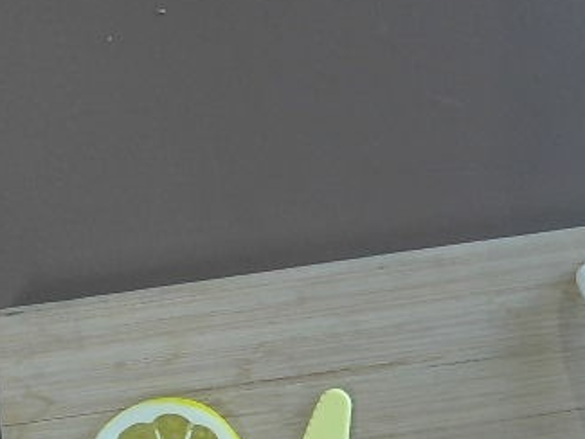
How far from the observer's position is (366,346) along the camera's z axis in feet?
0.973

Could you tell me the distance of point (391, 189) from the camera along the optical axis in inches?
12.40

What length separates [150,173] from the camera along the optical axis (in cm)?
31.6

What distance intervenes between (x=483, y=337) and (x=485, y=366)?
0.034 ft

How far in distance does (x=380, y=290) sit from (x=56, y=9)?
0.529 feet

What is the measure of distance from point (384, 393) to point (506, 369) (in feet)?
0.146

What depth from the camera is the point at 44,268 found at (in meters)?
0.313

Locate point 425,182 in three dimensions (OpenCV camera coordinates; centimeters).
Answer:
(5.0, -1.4, 31.5)

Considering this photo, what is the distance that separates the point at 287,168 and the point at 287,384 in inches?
3.16

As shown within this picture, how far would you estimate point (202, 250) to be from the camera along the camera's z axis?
314 millimetres

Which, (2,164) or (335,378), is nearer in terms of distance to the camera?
(335,378)

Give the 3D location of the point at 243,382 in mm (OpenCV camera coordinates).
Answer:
(-17, 58, 296)

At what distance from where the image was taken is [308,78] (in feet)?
1.044

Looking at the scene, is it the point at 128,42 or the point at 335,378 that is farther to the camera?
the point at 128,42

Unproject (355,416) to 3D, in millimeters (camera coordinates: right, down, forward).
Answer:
(22, 70, 295)

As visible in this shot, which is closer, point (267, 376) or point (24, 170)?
point (267, 376)

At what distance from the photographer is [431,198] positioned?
31.5 centimetres

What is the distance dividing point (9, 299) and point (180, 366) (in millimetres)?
71

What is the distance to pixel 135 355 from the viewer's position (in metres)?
0.297

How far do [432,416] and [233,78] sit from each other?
14.5cm

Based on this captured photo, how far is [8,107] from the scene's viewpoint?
0.318 metres
